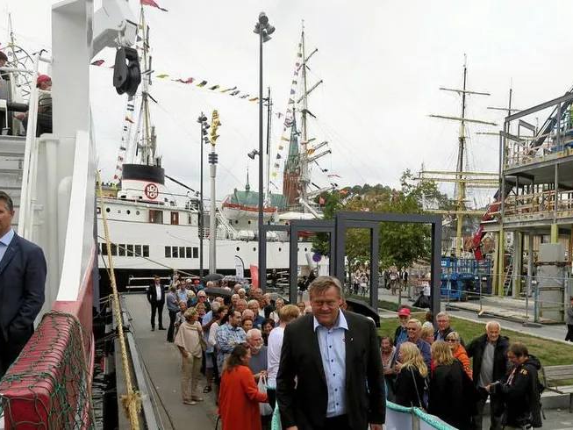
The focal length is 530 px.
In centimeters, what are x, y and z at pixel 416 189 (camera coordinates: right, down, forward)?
(688, -137, 2745)

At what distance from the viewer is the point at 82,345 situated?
11.8ft

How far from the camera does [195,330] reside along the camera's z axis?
29.5 ft

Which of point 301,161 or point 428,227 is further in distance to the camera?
point 301,161

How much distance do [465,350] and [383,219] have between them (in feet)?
15.0

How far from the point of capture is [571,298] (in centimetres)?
1455

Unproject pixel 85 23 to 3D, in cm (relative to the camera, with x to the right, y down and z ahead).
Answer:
(-247, -237, 673)

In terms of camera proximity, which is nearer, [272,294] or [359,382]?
[359,382]

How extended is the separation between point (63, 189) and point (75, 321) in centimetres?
341

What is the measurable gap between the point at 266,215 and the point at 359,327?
40341 millimetres

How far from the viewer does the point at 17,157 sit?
7.06 m

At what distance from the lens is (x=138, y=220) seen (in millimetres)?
31758

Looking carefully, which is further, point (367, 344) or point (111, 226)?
point (111, 226)

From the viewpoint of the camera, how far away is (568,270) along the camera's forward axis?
19105 millimetres

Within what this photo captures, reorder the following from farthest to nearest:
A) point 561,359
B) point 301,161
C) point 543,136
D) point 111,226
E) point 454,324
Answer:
point 301,161 → point 111,226 → point 543,136 → point 454,324 → point 561,359

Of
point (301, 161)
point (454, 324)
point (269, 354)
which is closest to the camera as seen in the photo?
point (269, 354)

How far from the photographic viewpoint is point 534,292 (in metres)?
17.1

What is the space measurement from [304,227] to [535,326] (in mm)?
9761

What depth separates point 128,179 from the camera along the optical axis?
32941mm

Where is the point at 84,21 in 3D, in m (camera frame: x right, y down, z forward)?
(-2.48, -2.39, 6.74)

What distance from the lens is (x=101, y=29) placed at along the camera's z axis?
7.07 meters

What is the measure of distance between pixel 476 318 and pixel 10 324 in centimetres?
1836

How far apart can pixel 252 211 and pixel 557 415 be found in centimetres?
3480
